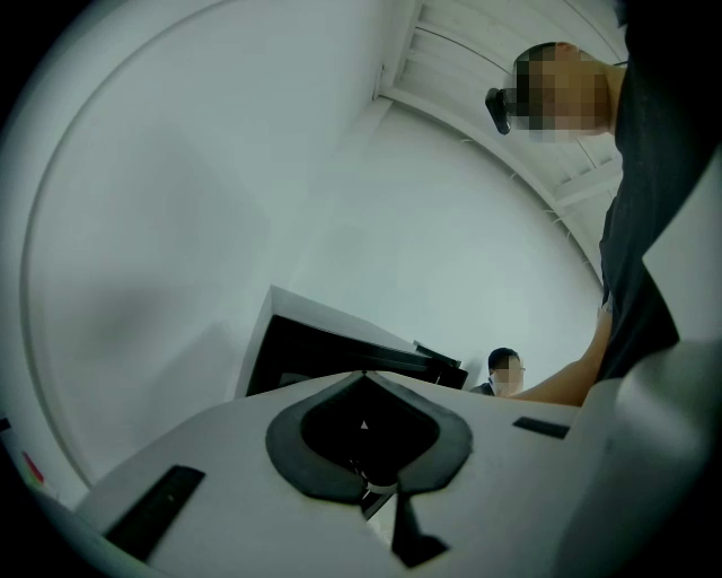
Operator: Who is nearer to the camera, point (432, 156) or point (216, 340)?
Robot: point (216, 340)
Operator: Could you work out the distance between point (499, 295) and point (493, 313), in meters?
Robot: 0.141 meters
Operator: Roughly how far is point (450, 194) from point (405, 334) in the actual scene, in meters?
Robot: 0.996 meters
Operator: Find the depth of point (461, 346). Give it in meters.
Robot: 1.014 meters
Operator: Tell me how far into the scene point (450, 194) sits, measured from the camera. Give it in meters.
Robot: 1.019 meters
